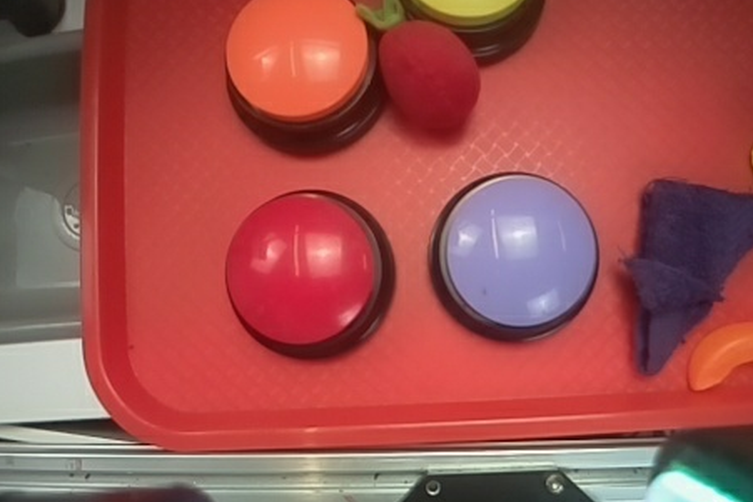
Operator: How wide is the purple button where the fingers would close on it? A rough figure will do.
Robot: 3 in
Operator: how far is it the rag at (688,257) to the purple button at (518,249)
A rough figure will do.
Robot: 4 in
